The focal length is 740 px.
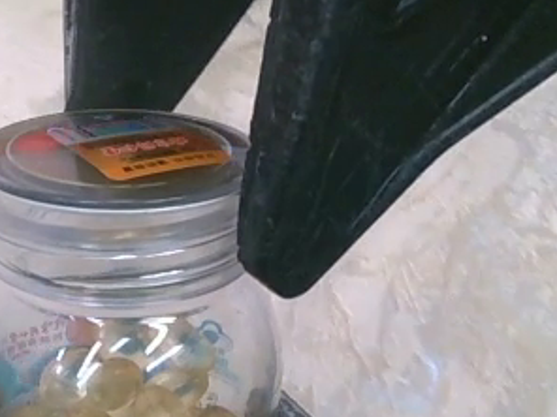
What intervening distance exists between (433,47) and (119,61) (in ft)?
0.160

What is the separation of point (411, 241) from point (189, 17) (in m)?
0.258

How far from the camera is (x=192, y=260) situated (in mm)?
88

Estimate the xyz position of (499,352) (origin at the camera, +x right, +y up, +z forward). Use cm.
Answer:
(9.5, -6.3, 33.1)

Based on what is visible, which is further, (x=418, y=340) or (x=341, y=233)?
(x=418, y=340)

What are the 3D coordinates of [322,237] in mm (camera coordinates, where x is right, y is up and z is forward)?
(5, -4, 90)

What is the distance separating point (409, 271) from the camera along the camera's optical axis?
345 mm

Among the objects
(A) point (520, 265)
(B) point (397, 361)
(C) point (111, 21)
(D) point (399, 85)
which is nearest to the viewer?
(D) point (399, 85)

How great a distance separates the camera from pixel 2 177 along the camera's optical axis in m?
0.086

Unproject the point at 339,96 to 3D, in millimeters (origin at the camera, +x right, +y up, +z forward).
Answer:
(6, 12, 81)

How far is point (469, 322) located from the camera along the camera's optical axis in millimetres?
337

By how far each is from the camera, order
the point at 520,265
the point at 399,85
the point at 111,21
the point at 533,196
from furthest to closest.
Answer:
1. the point at 533,196
2. the point at 520,265
3. the point at 111,21
4. the point at 399,85

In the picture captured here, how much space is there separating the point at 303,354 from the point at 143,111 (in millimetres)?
209

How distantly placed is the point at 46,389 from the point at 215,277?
2.6cm

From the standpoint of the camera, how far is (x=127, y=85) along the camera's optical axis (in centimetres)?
11.2

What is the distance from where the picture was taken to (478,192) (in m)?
0.384

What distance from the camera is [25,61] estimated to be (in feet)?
1.189

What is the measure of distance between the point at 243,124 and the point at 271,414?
0.882 feet

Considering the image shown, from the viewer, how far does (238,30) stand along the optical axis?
41.1 centimetres

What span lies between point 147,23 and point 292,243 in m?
0.042

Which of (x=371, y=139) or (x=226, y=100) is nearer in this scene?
(x=371, y=139)

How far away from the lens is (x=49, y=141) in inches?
3.76

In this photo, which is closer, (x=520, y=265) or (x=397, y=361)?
(x=397, y=361)
